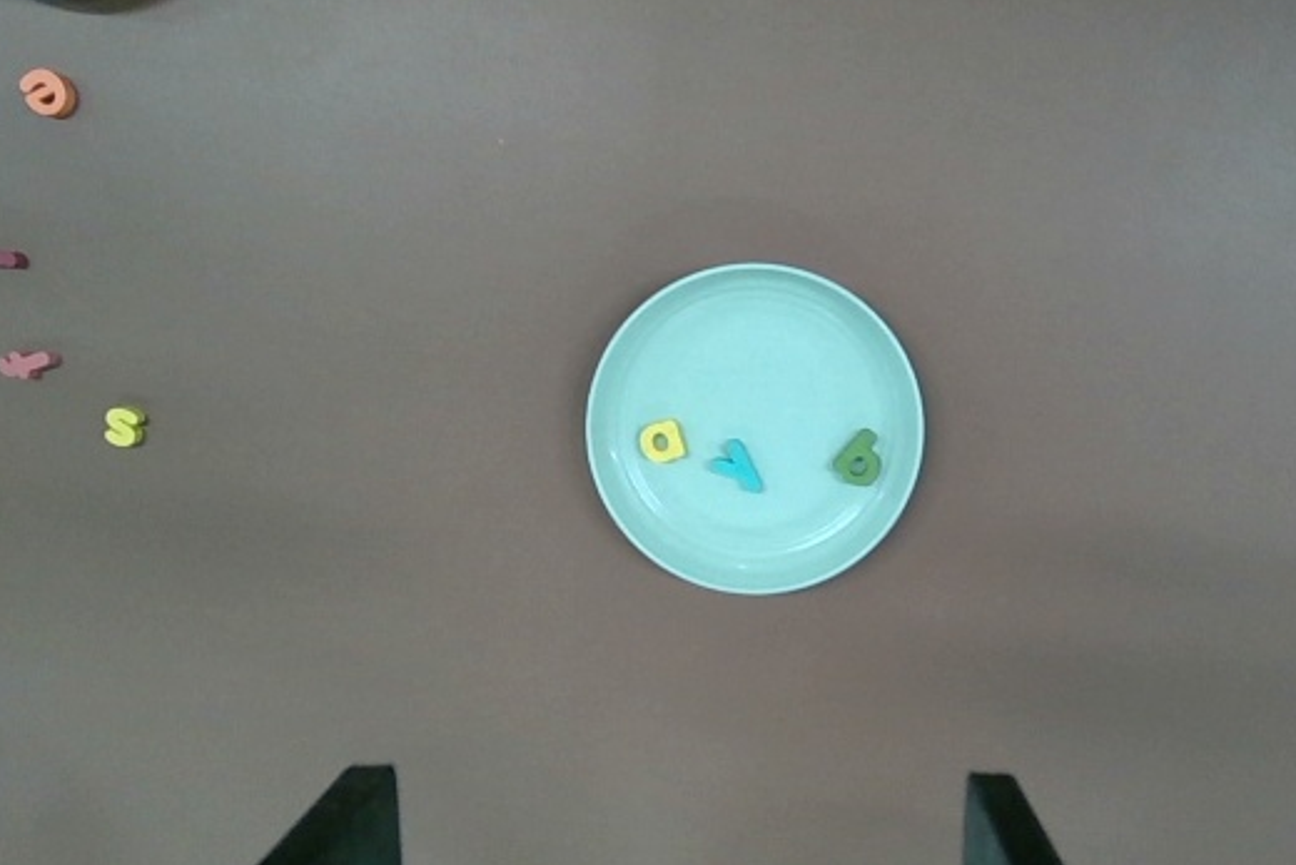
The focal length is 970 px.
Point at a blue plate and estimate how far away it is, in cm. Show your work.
Position in the image: (756, 412)
Opposite edges: (586, 428), (923, 428)
Size in pixels = 923 − 586 = 337 px
True size ≈ 19.8 cm
Distance = focal length × true size / size in pixels = 970 × 19.8 / 337 = 57.0 cm
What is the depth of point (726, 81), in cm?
55.1
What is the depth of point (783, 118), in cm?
55.4
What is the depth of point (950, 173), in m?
0.557
